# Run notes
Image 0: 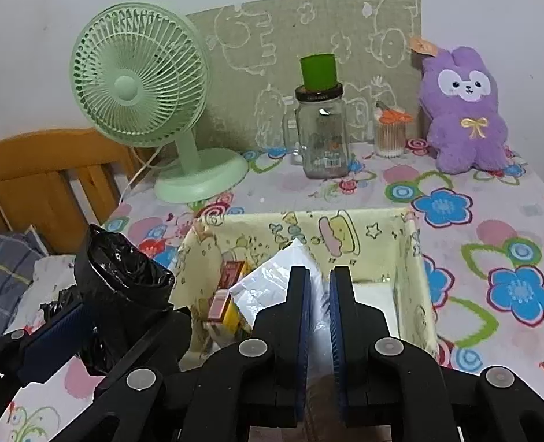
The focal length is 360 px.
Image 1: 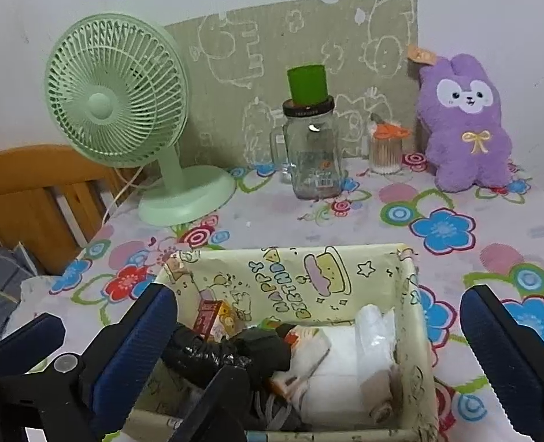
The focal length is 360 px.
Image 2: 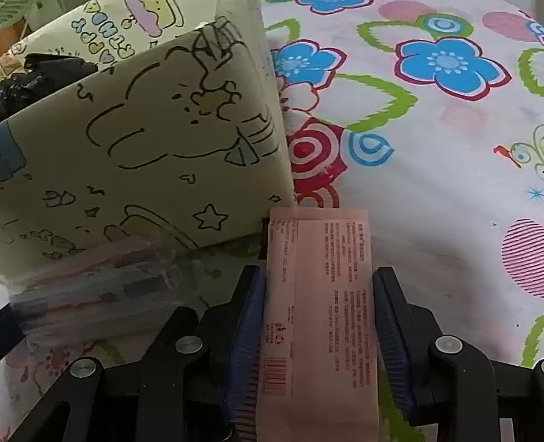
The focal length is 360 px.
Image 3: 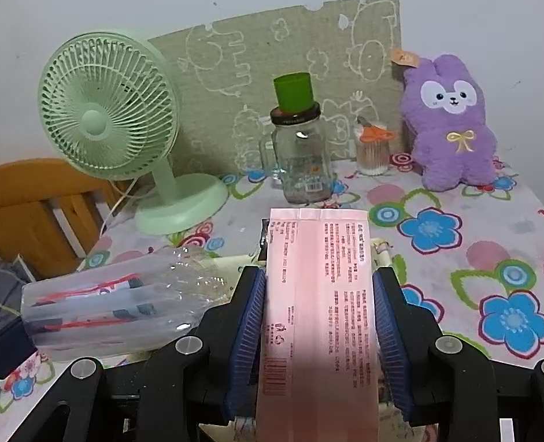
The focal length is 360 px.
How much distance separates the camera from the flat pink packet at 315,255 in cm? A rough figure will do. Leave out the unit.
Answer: 13
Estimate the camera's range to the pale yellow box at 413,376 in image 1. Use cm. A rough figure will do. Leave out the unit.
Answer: 17
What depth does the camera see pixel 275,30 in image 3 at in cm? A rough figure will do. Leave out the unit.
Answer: 53
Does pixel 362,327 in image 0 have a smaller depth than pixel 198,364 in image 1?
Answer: yes
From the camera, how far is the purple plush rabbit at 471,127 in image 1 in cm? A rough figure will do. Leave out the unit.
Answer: 43
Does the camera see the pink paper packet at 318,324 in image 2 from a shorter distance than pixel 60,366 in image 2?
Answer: yes
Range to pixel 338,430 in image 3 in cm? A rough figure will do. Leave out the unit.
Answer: 10
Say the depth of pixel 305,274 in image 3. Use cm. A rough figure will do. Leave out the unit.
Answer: 12
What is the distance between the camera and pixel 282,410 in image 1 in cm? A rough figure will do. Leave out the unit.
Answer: 22
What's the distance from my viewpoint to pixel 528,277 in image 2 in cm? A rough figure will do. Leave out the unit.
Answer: 11
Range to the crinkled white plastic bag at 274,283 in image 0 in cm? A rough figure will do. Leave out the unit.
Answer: 13
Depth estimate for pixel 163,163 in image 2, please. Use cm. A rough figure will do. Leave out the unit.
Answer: 12
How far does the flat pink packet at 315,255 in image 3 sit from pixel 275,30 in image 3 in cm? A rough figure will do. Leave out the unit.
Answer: 51
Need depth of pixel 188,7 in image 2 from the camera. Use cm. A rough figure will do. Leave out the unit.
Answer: 19
